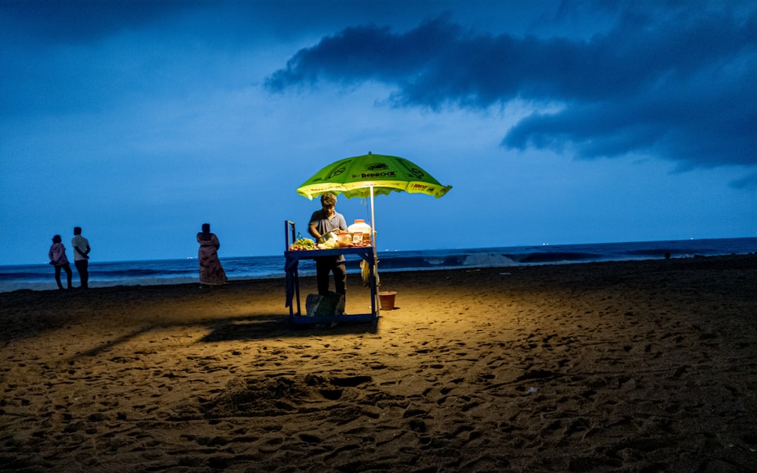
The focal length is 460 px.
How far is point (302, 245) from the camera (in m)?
6.19
